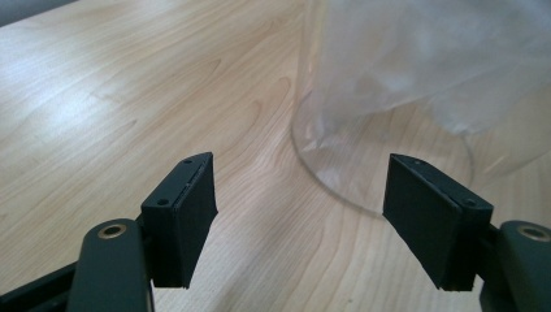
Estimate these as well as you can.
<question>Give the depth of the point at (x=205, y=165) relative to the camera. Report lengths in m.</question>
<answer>That's 0.092 m.</answer>
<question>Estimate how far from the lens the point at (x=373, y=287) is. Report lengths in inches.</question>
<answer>About 6.0 in.</answer>
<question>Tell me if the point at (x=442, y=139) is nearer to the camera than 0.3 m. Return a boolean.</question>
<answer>true</answer>
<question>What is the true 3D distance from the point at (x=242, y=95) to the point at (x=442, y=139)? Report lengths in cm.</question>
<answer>16.6 cm or so.</answer>
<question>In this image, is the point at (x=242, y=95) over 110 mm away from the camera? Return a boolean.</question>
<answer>true</answer>
